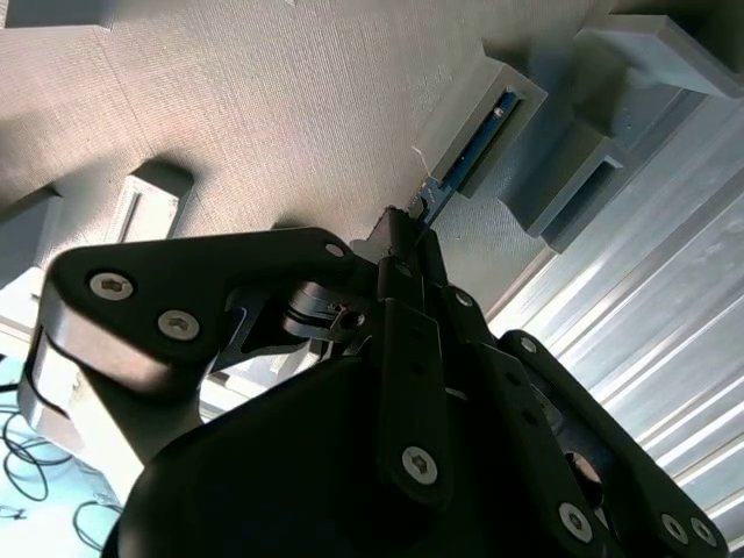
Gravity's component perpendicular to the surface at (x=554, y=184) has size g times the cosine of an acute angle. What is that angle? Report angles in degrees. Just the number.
89

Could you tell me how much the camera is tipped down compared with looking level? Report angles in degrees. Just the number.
58

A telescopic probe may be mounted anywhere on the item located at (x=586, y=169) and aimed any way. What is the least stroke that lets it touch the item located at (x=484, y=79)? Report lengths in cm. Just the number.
2.1

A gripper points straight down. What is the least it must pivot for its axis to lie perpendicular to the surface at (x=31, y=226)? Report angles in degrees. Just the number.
86

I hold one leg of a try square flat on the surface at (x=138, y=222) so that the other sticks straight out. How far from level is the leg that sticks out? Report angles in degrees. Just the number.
81

